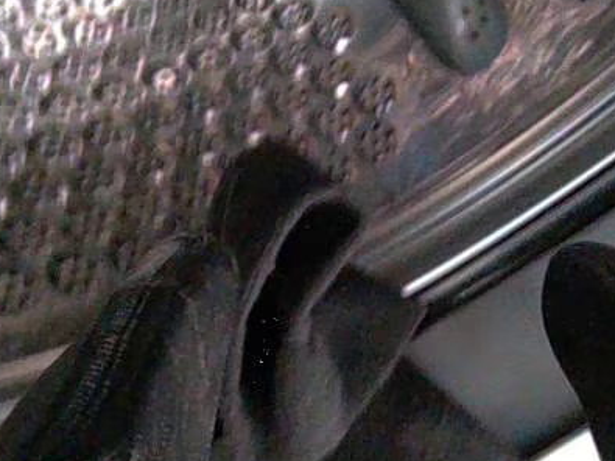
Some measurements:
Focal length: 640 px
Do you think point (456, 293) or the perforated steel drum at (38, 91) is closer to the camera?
point (456, 293)

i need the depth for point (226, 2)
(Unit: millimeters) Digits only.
355

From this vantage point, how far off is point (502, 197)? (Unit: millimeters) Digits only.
235

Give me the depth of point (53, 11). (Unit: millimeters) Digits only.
331

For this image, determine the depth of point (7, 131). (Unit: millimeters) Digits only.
304

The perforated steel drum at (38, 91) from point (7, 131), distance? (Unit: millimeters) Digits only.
26

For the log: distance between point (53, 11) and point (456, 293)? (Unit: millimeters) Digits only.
248

